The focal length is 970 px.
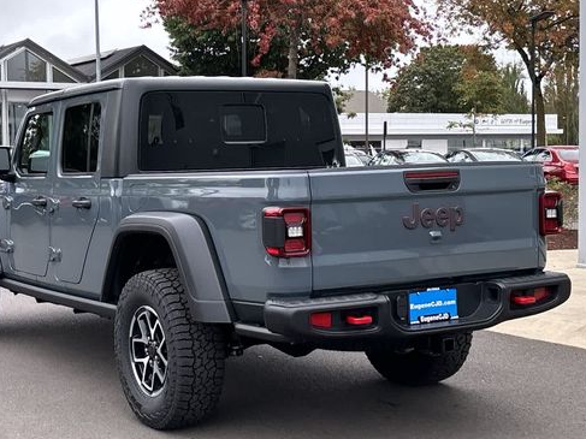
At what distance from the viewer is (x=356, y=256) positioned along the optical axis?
470cm

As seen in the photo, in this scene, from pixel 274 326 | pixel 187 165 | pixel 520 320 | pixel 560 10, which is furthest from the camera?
pixel 560 10

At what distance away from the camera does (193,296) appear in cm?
487

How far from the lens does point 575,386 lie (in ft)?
20.5

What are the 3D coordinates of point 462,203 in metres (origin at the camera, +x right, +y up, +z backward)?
(0.88, 0.08, -5.06)

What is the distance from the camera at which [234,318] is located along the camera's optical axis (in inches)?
190

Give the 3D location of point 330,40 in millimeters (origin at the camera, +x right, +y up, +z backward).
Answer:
(1071, 5157, -27930)

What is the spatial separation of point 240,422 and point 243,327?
2.93ft

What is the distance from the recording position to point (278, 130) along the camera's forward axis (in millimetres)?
6575

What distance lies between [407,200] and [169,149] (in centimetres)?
187

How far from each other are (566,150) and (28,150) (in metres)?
22.7

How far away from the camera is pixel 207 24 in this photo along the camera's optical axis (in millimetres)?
32328

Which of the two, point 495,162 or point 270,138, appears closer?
point 495,162

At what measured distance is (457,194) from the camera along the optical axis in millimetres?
5024

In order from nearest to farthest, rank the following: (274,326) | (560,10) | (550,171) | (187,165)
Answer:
(274,326)
(187,165)
(550,171)
(560,10)

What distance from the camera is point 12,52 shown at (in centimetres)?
4278

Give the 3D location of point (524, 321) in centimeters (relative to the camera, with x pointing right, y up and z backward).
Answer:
(196, -87, -826)

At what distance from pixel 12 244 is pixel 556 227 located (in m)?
3.93

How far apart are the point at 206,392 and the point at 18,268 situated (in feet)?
8.58

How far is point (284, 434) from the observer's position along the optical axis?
5.21 metres

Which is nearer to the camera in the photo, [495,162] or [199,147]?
[495,162]

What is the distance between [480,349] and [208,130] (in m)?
2.77

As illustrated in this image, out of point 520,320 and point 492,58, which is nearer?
point 520,320
